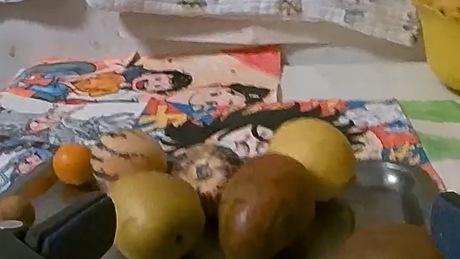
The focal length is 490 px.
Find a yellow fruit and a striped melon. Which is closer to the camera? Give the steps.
Yellow fruit: pixel (157, 217), depth ≈ 24.3 cm
Striped melon: pixel (127, 156), depth ≈ 32.7 cm
Depths: 24.3 < 32.7
Closer: yellow fruit
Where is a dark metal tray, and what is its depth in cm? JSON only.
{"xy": [392, 184], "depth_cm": 33.8}
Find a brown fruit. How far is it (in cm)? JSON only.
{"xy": [265, 210], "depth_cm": 25.2}
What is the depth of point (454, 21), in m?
0.462
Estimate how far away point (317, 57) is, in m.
0.656
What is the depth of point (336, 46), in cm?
65.1
